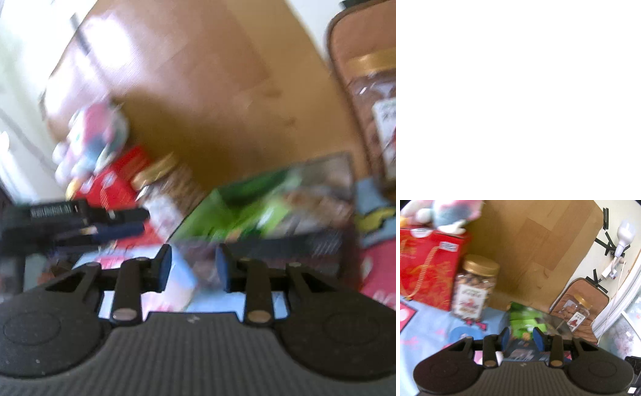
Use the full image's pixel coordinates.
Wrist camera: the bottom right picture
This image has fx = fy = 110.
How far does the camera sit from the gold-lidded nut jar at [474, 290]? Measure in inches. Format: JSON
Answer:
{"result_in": 8.9}
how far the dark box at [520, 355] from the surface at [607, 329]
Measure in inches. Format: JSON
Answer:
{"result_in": 25.0}
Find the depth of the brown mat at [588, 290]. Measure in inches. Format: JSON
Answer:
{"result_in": 17.8}
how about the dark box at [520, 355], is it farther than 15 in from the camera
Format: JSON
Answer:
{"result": false}
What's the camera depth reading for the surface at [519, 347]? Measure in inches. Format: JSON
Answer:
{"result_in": 8.5}
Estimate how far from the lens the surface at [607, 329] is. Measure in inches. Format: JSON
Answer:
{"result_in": 21.7}
